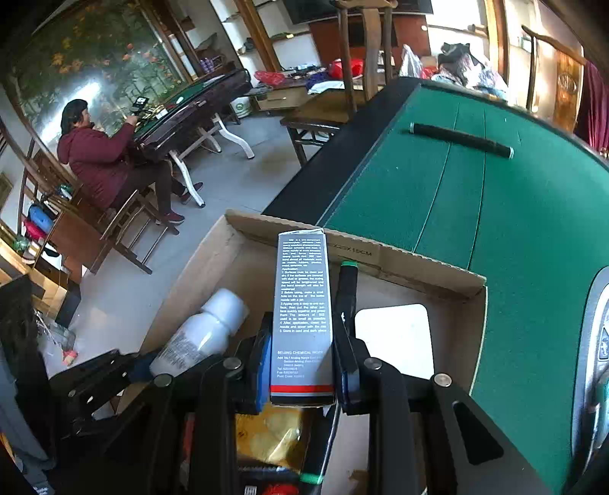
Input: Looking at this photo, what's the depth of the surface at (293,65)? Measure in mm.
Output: 1877
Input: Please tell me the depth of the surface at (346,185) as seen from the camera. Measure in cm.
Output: 23.0
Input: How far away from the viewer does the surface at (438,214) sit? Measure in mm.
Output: 185
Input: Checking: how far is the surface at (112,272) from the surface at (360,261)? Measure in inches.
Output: 91.4
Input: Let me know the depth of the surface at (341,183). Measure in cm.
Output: 23.3
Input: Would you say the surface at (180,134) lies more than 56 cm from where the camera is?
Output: Yes.
